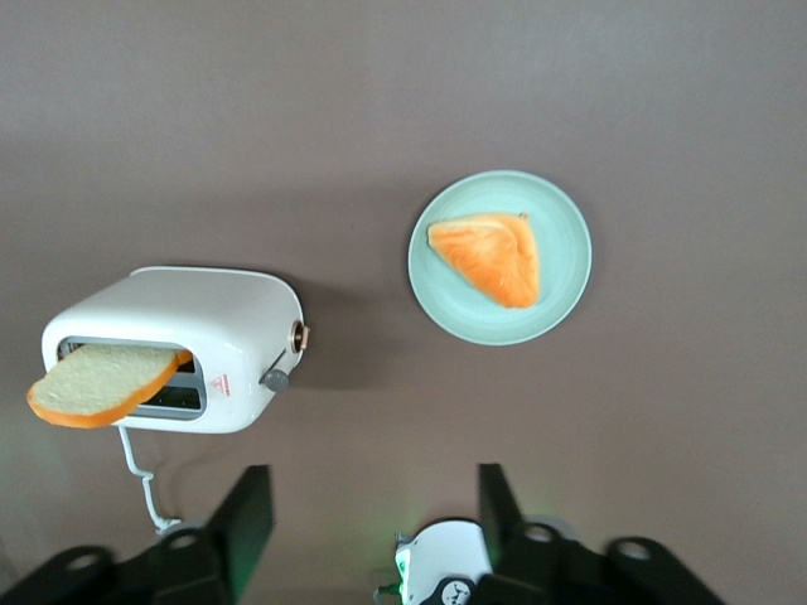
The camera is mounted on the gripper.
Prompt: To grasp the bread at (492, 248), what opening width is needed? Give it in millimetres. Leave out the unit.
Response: 103

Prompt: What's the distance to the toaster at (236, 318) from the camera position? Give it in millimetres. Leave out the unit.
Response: 480

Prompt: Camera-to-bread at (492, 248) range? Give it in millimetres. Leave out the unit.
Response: 518

